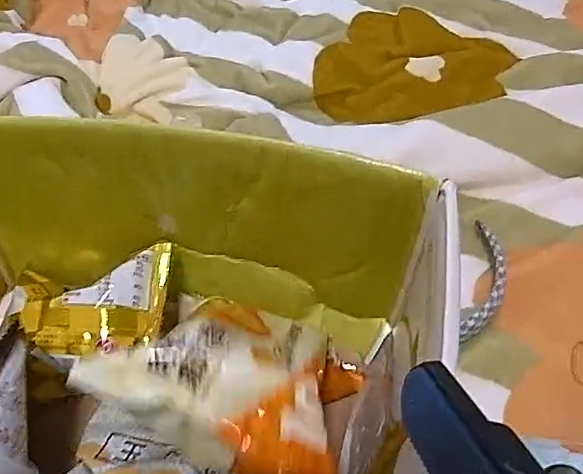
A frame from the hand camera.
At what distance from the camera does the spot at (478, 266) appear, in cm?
Roughly 48.0 cm

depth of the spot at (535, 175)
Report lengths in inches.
Roughly 20.5 in

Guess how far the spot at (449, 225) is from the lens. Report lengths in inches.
Roughly 6.7 in

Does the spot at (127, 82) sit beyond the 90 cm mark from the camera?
No

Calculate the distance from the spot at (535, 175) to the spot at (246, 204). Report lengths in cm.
Roughly 41.8 cm

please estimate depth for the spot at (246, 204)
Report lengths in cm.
Roughly 22.3 cm

